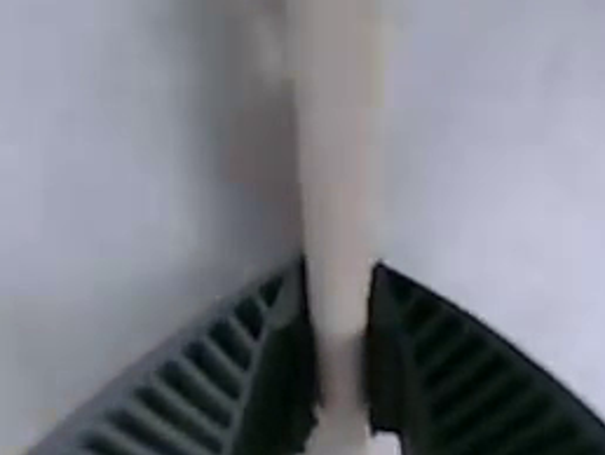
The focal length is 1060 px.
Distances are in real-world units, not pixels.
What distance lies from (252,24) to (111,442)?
42 millimetres

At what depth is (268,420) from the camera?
0.354ft

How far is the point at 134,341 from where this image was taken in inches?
5.31

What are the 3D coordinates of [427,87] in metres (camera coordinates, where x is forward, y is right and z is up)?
(0.115, 0.014, 0.015)

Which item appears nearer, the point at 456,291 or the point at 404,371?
the point at 404,371

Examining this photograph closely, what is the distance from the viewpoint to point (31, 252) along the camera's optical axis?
0.122 m

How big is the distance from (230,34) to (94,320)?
1.69 inches

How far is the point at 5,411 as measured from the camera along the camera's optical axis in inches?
5.50

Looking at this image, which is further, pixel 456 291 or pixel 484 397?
pixel 456 291

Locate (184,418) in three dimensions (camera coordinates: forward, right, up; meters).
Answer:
(0.103, -0.011, -0.018)

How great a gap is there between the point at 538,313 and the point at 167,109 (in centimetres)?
6.3

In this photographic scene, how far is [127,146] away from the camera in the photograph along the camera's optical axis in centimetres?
11.4

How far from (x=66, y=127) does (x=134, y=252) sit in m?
0.020

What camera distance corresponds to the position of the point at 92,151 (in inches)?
4.47

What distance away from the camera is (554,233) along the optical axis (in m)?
0.135

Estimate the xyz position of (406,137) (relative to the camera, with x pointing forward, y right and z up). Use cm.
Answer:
(11.9, 1.2, 1.0)

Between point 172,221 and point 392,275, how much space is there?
2.6 cm

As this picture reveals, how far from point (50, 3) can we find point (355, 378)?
60mm

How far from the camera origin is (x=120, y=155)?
0.115 metres

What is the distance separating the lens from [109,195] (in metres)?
0.118
